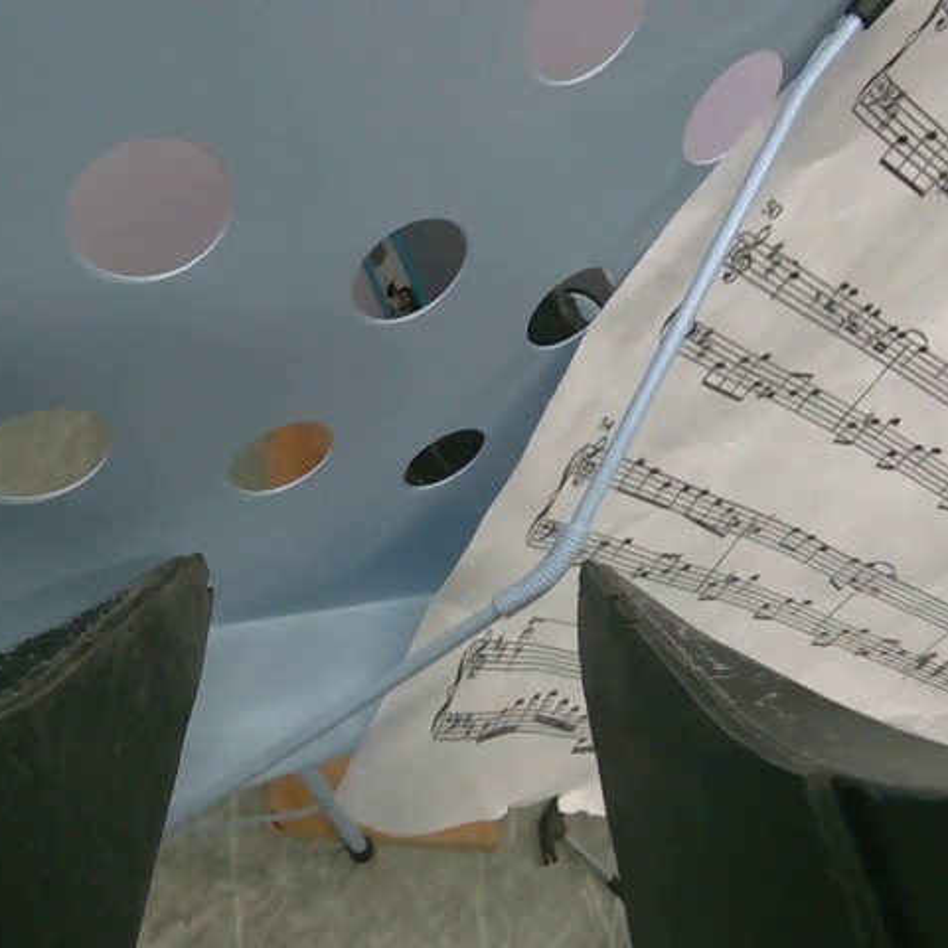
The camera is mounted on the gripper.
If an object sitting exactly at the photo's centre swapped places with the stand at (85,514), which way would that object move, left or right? Left
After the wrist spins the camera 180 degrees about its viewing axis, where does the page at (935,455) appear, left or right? Left
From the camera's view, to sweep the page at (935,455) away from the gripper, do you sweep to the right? Yes
